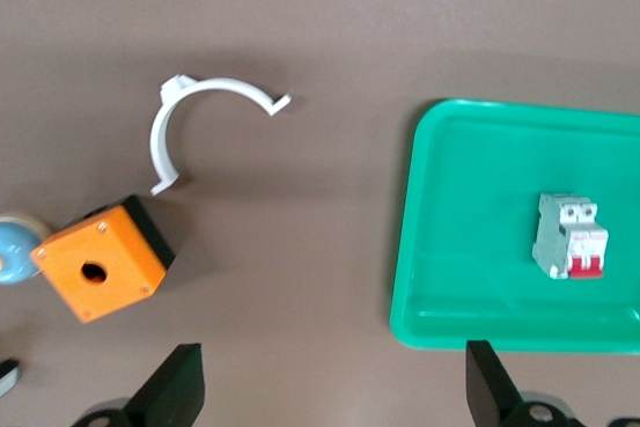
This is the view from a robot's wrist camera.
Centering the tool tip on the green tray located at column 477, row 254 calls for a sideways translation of 13.3 centimetres to the right.
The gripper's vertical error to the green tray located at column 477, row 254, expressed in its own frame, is 4.6 centimetres down.
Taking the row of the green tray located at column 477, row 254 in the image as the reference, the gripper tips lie below it.
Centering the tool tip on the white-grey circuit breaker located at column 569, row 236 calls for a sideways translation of 19.8 centimetres to the right.
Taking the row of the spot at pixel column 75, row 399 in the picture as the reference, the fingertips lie above it.
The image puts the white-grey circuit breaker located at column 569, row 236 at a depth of 40.0 centimetres.
